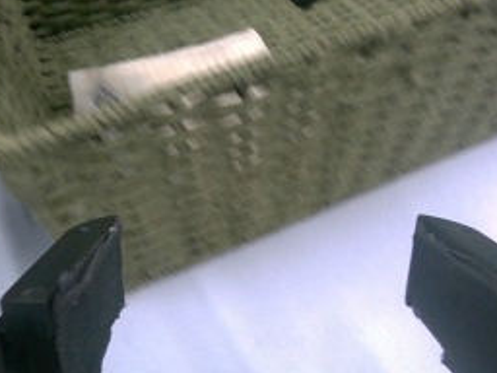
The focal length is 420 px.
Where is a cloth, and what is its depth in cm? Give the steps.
Pixel: (158, 72)
Edges: (73, 96), (267, 47)
Size in the image = sqrt((267 - 73)^2 + (96 - 47)^2) = 200 px
Real size ≈ 14.4 cm
Distance = focal length * real size / size in the image = 420 * 14.4 / 200 = 30.2 cm
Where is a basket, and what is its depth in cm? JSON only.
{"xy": [305, 138], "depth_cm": 19.1}
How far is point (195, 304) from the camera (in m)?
0.22
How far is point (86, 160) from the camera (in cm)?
14.5
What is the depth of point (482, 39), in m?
0.19
